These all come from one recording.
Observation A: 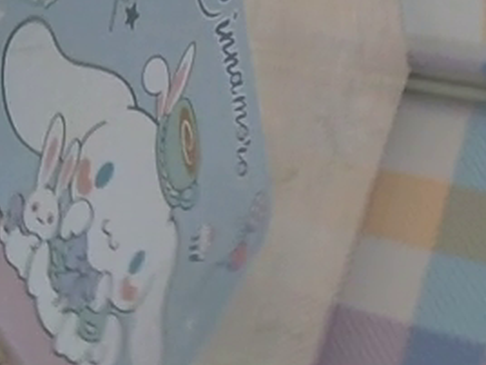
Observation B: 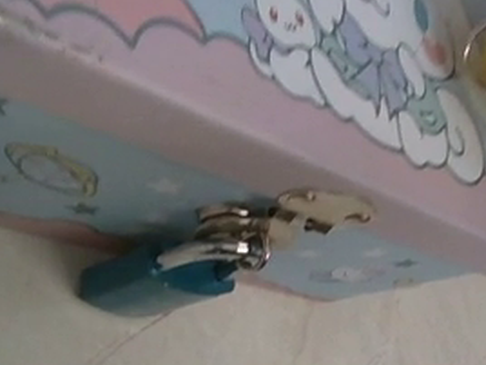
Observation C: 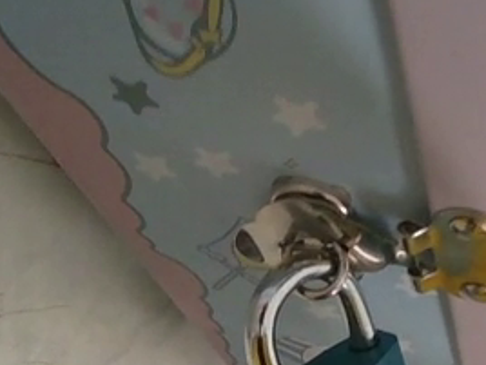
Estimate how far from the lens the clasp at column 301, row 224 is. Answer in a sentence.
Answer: Along the camera's viewing axis, the clasp at column 301, row 224 is 102 mm out.
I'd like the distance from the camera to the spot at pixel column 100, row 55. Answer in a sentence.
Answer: The camera's distance to the spot at pixel column 100, row 55 comes out to 95 mm.
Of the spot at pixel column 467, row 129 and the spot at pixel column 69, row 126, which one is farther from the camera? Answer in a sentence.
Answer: Of the spot at pixel column 69, row 126 and the spot at pixel column 467, row 129, the more remote from the camera is the spot at pixel column 69, row 126.
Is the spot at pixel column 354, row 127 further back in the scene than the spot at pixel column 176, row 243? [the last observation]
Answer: No.
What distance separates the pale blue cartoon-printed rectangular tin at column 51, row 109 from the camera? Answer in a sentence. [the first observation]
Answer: The z-distance from the camera to the pale blue cartoon-printed rectangular tin at column 51, row 109 is 162 mm.
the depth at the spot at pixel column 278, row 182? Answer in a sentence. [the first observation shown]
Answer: From where the picture was taken, the spot at pixel column 278, row 182 is about 517 mm away.
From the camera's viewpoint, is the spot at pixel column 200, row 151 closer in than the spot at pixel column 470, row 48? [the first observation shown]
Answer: Yes.
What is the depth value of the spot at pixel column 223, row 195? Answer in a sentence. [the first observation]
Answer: From where the picture was taken, the spot at pixel column 223, row 195 is about 253 mm away.
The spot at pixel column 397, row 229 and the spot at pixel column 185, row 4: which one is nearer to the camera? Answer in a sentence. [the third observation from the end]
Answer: Comparing how far the spot at pixel column 397, row 229 and the spot at pixel column 185, row 4 are from the camera, the nearer is the spot at pixel column 185, row 4.
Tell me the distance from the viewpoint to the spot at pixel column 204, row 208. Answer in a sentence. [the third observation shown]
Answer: Seen from the camera, the spot at pixel column 204, row 208 lies at a depth of 117 mm.
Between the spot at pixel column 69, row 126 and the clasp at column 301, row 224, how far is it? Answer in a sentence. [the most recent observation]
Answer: From the clasp at column 301, row 224 to the spot at pixel column 69, row 126 it is 39 mm.
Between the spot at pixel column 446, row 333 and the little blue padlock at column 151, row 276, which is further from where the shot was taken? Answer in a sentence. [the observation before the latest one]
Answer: When the little blue padlock at column 151, row 276 and the spot at pixel column 446, row 333 are compared by camera distance, the farther is the spot at pixel column 446, row 333.
